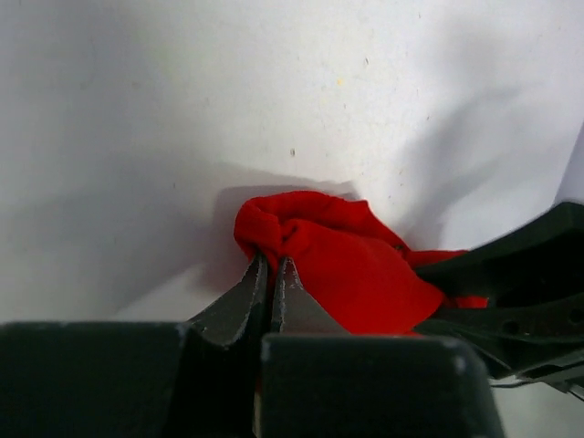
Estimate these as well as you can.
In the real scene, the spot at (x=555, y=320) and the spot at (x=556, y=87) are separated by 35.2 cm, point to point.
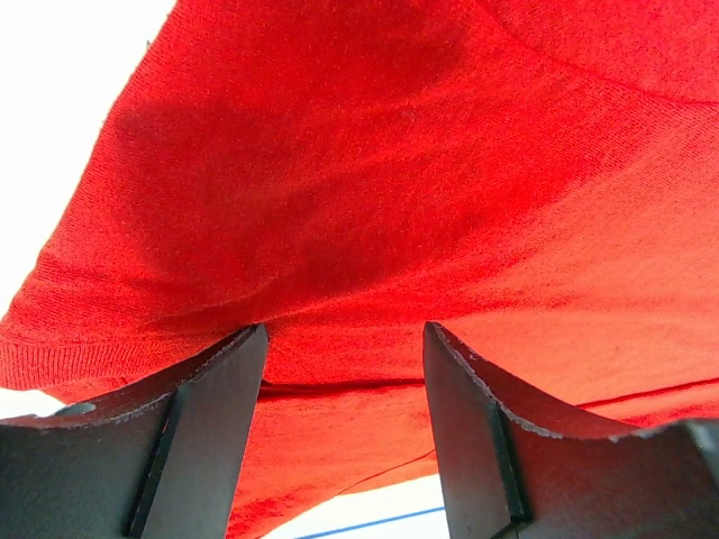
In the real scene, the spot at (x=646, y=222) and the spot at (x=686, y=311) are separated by 10.3 cm, point to point.
